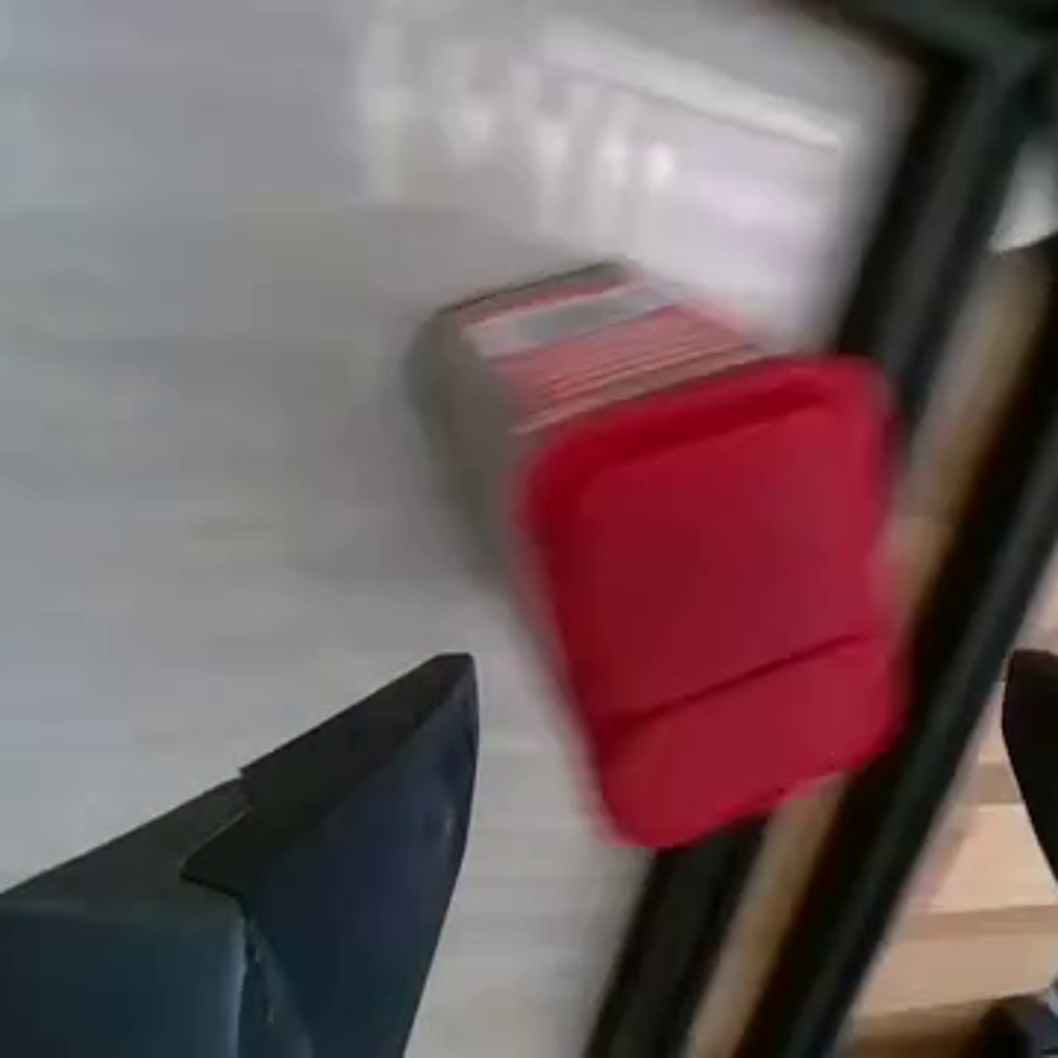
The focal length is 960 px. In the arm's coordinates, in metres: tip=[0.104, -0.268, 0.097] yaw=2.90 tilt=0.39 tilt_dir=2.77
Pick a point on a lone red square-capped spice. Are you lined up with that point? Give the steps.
Lone red square-capped spice: pixel (695, 589)
Where the gripper would land: (698, 637)
Error right in the picture ≈ -0.001 m
Error up in the picture ≈ 0.007 m
Picture right, in the arm's axes = (cos(yaw), sin(yaw)) = (cos(2.90), sin(2.90)) = (-0.971, 0.239)
Picture up, in the arm's axes = (-sin(yaw), cos(yaw)) = (-0.239, -0.971)
Move = error right × picture right + error up × picture up = -0.001 × (-0.971, 0.239) + 0.007 × (-0.239, -0.971) = (-0.001, -0.007) m
Target = tip + move = (0.104, -0.268) + (-0.001, -0.007) = (0.103, -0.275) m
Distance to move = √((-0.001)² + (-0.007)²) = 0.007 m
Lined up (within 0.02 m)? 0.007 < 0.02, so yes
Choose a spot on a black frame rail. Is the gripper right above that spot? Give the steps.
Black frame rail: pixel (944, 589)
Where the gripper would land: (698, 637)
Error right in the picture ≈ 0.111 m
Error up in the picture ≈ -0.054 m (as if seen from straight overhead; perspective puts the point's pixel above the landing spot)
Picture right, in the arm's axes = (cos(yaw), sin(yaw)) = (cos(2.90), sin(2.90)) = (-0.971, 0.239)
Picture up, in the arm's axes = (-sin(yaw), cos(yaw)) = (-0.239, -0.971)
Move = error right × picture right + error up × picture up = 0.111 × (-0.971, 0.239) + (-0.054) × (-0.239, -0.971) = (-0.095, 0.079) m
Target = tip + move = (0.104, -0.268) + (-0.095, 0.079) = (0.009, -0.189) m
Distance to move = √((-0.095)² + 0.079²) = 0.124 m
Lined up (within 0.02 m)? 0.124 ≥ 0.02, so no
